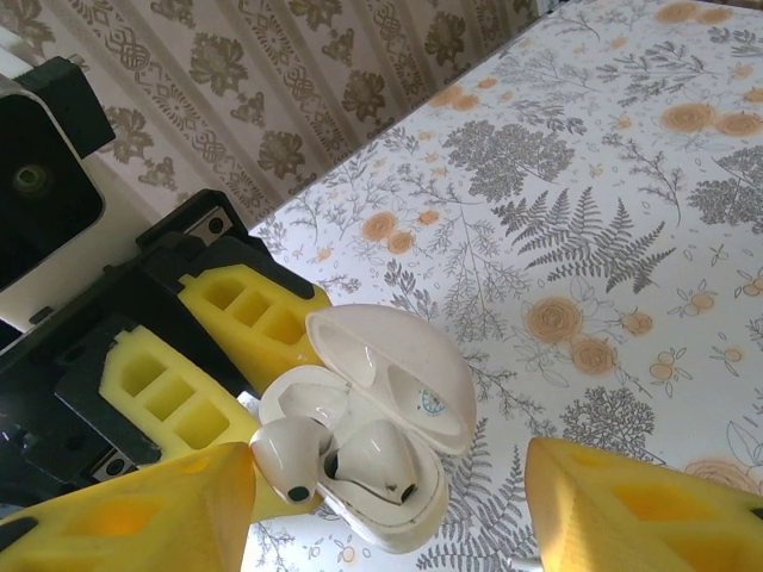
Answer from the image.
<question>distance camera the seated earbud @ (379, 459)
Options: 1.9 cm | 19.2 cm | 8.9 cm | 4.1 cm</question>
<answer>8.9 cm</answer>
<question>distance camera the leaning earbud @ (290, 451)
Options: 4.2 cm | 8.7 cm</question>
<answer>8.7 cm</answer>
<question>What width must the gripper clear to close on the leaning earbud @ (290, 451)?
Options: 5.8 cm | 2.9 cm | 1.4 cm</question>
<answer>1.4 cm</answer>
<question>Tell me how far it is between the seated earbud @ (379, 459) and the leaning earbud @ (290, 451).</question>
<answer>1.7 cm</answer>
